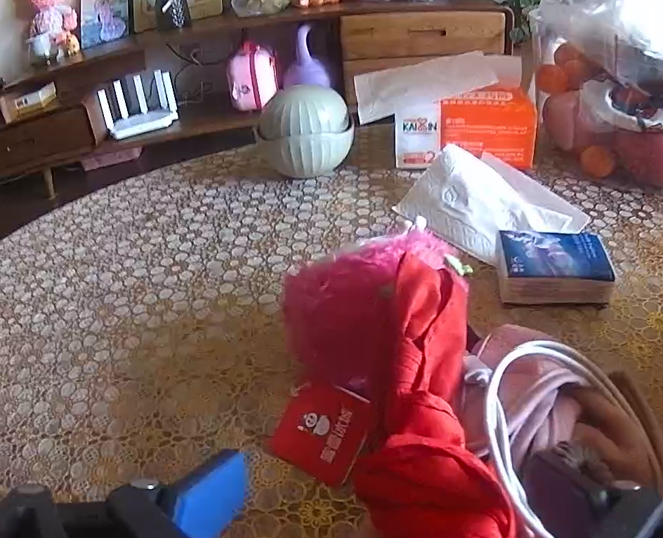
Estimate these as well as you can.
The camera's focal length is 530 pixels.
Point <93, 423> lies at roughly 281 mm from the camera.
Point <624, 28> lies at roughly 324 mm from the camera.
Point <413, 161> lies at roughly 470 mm from the camera.
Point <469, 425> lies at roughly 192 mm from the camera.
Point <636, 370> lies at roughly 264 mm from the camera.
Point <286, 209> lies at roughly 450 mm from the camera.
